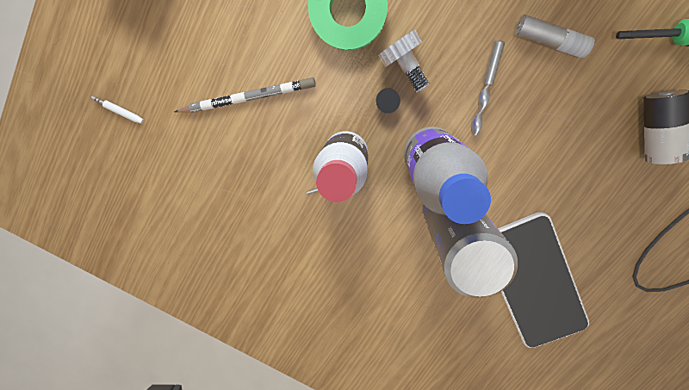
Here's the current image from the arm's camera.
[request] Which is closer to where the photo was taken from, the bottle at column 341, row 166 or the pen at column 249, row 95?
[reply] The bottle.
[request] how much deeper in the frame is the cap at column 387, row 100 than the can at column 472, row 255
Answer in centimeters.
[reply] 8.8 centimetres.
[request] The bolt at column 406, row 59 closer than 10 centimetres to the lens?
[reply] No.
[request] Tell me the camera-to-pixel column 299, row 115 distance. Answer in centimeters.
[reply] 38.6 centimetres.
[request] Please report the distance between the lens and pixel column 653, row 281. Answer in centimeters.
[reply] 41.3 centimetres.
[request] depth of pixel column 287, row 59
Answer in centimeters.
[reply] 37.0 centimetres.
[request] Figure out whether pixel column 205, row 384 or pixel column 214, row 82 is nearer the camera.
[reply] Pixel column 214, row 82.
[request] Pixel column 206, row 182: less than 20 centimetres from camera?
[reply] No.
